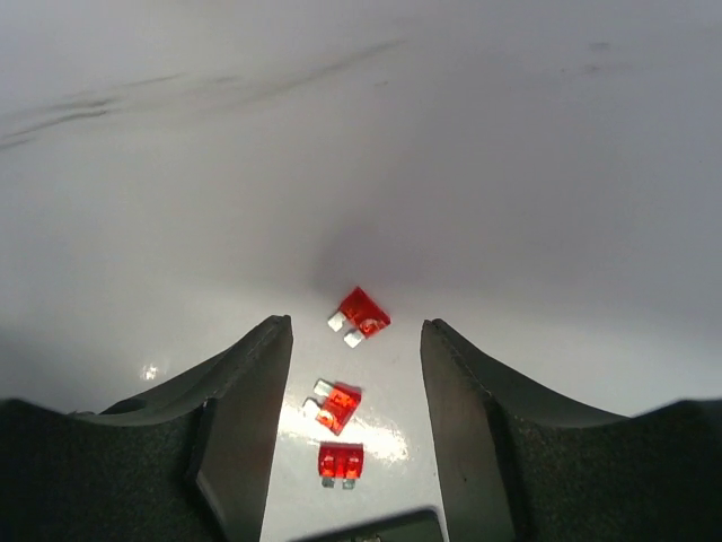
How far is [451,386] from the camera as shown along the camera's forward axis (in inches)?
4.07

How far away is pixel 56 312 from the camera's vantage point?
170 mm

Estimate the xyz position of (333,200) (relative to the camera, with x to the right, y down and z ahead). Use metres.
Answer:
(-0.011, -0.027, 0.164)

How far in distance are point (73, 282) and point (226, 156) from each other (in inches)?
3.02

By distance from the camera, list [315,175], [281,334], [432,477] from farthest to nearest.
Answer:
[432,477] → [315,175] → [281,334]

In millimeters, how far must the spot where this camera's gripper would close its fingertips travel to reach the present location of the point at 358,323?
25

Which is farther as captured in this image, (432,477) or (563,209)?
(432,477)

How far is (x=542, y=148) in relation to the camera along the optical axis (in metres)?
0.163

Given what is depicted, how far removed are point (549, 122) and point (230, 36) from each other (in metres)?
0.117

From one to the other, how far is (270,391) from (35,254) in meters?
0.117

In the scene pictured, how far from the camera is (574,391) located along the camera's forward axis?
185mm

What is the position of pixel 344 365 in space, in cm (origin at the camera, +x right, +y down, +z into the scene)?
(-0.8, 3.7, 17.8)

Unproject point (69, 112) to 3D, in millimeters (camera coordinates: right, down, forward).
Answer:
(-104, -57, 154)

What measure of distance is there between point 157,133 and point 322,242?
7.0 centimetres

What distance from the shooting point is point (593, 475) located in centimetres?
4.8

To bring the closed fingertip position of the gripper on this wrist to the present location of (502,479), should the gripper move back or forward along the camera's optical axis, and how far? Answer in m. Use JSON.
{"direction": "back", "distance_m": 0.081}

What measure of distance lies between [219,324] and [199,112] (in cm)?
7.9

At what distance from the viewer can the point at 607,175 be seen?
0.543 feet

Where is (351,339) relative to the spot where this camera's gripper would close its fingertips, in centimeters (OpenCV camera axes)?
(0.1, 0.8, 2.7)

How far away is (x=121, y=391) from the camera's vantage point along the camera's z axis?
178mm

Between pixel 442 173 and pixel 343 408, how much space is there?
0.329ft

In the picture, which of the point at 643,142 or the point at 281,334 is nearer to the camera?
the point at 281,334

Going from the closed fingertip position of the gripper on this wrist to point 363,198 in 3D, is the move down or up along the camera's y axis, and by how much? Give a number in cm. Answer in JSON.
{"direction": "up", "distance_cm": 4.6}

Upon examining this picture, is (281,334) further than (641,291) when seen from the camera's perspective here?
No

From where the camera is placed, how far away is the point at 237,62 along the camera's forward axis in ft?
0.501

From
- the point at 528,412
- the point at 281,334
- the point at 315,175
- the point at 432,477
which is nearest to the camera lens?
the point at 528,412

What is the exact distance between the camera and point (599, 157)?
0.538ft
